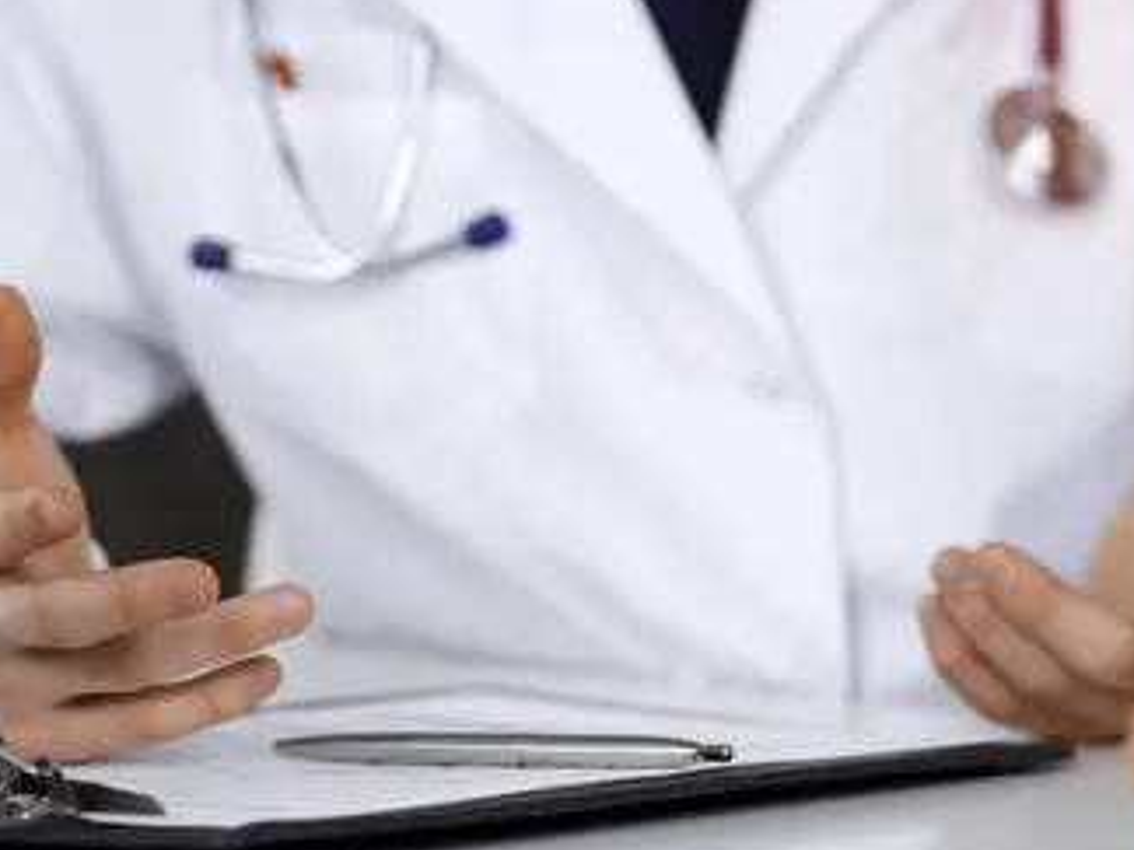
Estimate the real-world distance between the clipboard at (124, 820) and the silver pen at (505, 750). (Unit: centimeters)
13.1cm.
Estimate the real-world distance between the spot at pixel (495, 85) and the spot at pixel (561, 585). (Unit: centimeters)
20.4cm.
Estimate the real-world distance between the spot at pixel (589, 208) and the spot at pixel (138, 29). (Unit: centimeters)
21.0cm.
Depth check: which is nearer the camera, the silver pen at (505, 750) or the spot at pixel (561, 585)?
The silver pen at (505, 750).
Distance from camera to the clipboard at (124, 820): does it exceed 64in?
No.
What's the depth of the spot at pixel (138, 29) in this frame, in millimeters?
1708mm.
